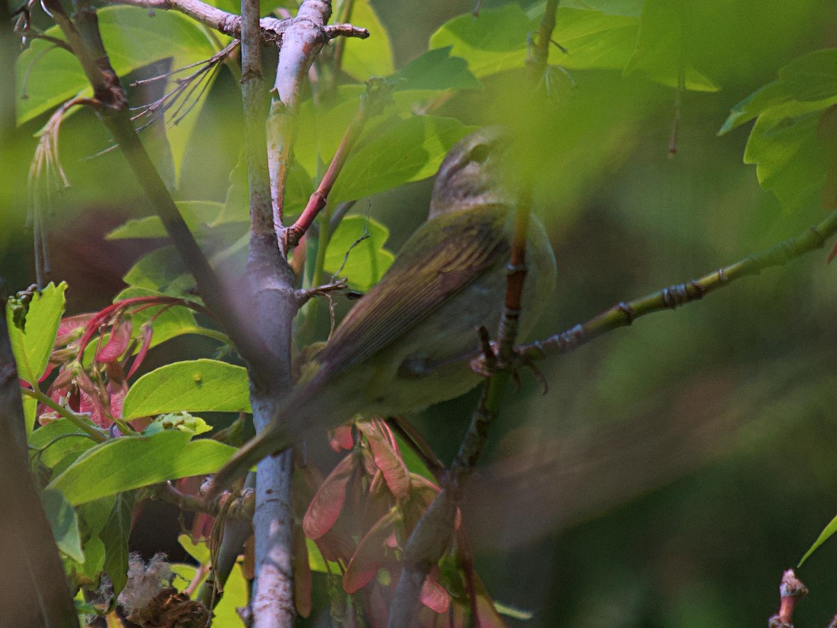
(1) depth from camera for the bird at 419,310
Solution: About 31.7cm
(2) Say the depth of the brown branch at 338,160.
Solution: About 29.7cm
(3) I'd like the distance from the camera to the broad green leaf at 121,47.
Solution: About 32.9cm
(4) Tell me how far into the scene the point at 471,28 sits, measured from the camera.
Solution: About 31.0cm
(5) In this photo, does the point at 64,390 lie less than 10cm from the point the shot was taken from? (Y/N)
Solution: N
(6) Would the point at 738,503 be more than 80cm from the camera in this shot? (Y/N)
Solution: N
